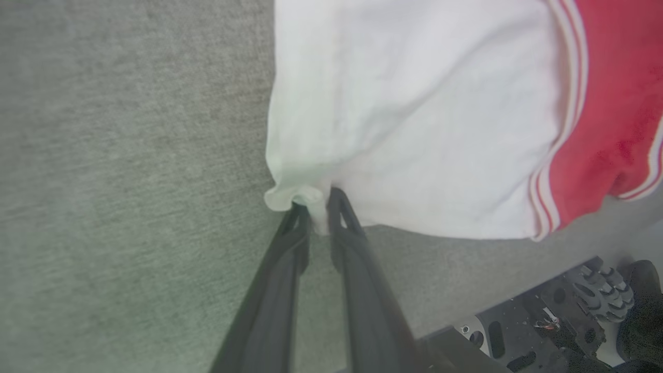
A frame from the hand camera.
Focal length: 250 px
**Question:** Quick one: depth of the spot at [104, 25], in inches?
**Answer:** Depth: 2.8in.

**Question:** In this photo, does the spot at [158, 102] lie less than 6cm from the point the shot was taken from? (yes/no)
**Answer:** no

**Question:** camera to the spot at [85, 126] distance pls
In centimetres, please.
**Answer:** Roughly 7.5cm from the viewpoint.

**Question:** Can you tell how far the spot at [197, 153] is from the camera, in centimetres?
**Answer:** Estimated at 8.6cm.

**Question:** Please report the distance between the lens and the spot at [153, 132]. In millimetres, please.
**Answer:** Somewhere near 81mm.

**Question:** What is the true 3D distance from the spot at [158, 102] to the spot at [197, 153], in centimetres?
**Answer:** roughly 2.0cm

